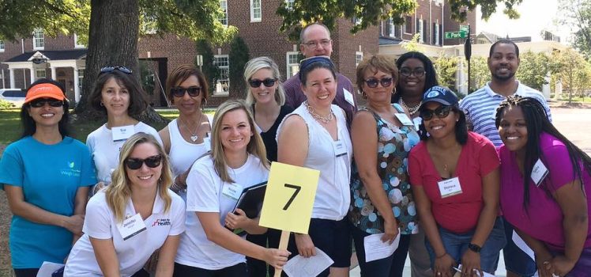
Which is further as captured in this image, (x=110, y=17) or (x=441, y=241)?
(x=110, y=17)

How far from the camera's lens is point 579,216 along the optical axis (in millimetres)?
3098

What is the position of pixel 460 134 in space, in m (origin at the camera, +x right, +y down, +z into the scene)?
(1.11, -0.03, 3.47)

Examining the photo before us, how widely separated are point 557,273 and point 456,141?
3.38 ft

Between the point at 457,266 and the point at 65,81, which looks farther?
the point at 65,81

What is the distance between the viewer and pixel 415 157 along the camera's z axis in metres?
3.45

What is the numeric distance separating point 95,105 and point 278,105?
138cm

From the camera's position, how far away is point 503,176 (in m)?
3.44

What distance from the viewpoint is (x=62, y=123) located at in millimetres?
3447

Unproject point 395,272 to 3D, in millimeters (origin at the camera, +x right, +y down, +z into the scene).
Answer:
(740, 992, 3830)

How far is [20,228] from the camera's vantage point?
3258mm

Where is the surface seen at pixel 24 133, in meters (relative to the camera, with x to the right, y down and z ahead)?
(-1.75, -0.03, 3.35)

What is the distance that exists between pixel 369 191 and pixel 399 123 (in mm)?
568

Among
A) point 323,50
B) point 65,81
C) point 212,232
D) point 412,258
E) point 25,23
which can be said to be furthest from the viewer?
point 65,81

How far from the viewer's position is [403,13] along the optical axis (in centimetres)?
1812

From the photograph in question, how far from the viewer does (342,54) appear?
30656mm

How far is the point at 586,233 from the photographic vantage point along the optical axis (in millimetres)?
3146

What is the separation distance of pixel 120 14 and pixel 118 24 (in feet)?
0.94

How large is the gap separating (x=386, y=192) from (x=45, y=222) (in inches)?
86.7

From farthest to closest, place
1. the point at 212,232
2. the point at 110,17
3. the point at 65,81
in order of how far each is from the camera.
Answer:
the point at 65,81, the point at 110,17, the point at 212,232

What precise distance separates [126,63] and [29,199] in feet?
37.8

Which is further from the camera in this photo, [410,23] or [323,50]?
[410,23]

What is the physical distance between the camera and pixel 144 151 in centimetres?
312
